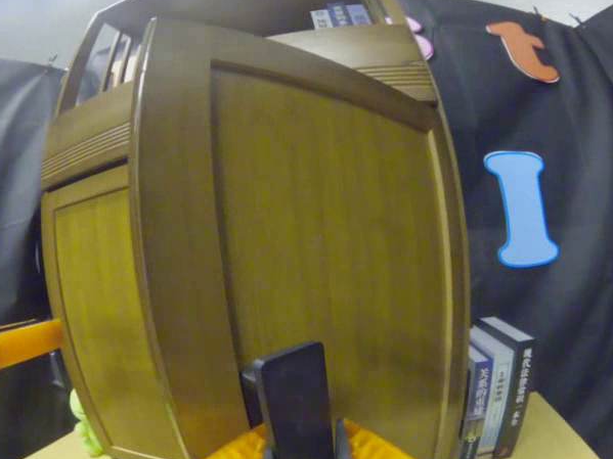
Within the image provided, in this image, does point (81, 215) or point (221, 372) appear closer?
point (221, 372)

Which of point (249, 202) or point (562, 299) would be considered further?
point (562, 299)

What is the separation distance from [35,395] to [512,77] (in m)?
1.578

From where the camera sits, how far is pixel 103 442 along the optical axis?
1.189ft

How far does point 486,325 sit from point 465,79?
2.189 ft

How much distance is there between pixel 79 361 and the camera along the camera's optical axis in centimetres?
37.4

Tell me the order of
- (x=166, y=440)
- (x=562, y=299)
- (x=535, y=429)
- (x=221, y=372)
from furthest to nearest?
(x=562, y=299) > (x=535, y=429) > (x=166, y=440) > (x=221, y=372)

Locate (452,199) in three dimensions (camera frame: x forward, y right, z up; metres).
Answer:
(0.292, 0.139, 0.037)

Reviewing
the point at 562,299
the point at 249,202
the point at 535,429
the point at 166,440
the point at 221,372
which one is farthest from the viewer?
the point at 562,299

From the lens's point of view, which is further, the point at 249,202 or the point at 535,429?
the point at 535,429

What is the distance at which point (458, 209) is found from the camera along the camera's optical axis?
29.3 centimetres

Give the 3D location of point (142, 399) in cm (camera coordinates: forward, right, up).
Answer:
(34.9, -22.9, -25.2)

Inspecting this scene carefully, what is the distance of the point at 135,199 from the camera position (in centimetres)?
12.1

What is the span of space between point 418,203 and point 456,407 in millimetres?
257

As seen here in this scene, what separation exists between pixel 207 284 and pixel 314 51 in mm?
342

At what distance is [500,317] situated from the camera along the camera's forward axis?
2.109 ft

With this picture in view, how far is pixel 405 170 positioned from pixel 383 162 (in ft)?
0.099

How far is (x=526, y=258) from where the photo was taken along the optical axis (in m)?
0.635

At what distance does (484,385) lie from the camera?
407mm

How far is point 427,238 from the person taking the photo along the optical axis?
274mm

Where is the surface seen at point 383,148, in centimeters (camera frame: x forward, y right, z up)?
(24.6, 5.9, 7.3)

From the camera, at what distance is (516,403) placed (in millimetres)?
384

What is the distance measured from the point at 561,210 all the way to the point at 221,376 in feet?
2.707
